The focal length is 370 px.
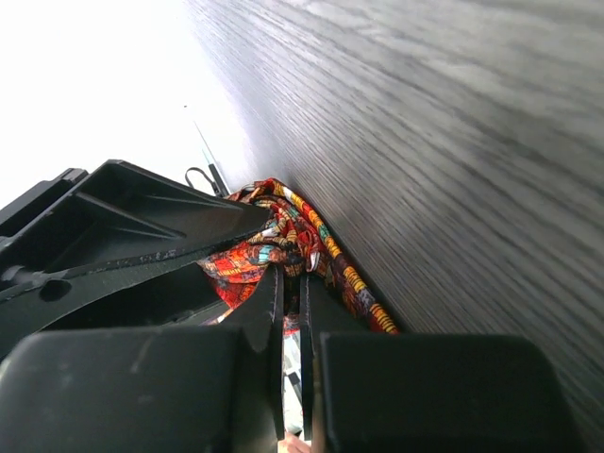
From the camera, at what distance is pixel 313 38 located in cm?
8.0

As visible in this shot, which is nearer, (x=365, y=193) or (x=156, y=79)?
(x=365, y=193)

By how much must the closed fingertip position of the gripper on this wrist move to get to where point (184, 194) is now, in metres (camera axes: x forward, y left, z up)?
(0.010, 0.049, 0.031)

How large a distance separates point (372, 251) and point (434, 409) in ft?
0.234

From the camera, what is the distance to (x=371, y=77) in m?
0.065

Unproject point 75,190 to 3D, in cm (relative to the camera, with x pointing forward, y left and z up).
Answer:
(14.9, 9.3, 1.5)

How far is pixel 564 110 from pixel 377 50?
0.033 meters

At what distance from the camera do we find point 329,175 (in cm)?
10.6

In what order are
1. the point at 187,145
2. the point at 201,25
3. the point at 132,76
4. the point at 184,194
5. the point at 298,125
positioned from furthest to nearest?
the point at 187,145
the point at 132,76
the point at 201,25
the point at 184,194
the point at 298,125

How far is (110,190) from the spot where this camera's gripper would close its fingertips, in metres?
0.090

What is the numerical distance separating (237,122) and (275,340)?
16.6 centimetres

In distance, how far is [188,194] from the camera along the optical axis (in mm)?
158

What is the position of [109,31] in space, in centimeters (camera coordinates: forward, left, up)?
(62.8, 33.4, 33.4)

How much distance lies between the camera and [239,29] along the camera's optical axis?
5.26 inches

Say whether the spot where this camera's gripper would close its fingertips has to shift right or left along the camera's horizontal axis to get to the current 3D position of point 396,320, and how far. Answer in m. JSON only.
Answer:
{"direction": "right", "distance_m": 0.029}

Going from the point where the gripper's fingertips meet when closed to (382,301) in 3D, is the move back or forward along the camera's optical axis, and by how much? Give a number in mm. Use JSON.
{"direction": "back", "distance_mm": 41}

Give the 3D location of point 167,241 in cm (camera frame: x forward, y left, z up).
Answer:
(14.2, 5.2, -0.6)

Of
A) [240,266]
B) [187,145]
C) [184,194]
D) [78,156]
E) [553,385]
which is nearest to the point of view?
[553,385]

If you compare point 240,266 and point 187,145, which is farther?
point 187,145

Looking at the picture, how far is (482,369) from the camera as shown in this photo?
0.104ft

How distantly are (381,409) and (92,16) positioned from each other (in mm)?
766

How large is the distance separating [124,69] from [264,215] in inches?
26.92

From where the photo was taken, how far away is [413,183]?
0.067 m

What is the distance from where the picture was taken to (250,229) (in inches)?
5.39

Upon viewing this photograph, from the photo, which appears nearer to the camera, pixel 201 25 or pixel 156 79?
pixel 201 25

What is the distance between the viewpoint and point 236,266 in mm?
137

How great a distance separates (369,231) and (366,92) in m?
0.038
